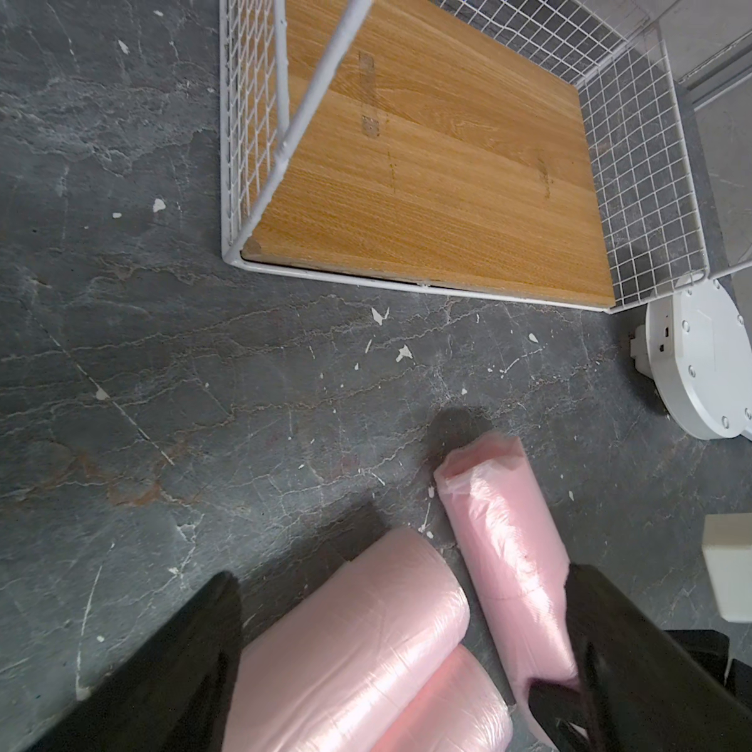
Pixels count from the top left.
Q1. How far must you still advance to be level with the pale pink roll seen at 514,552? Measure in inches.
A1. approximately 3.0 in

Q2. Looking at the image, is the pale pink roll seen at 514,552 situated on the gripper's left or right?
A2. right

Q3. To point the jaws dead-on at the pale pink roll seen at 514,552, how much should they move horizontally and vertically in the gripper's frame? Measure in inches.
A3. 2.0 in to the right / 3.0 in down

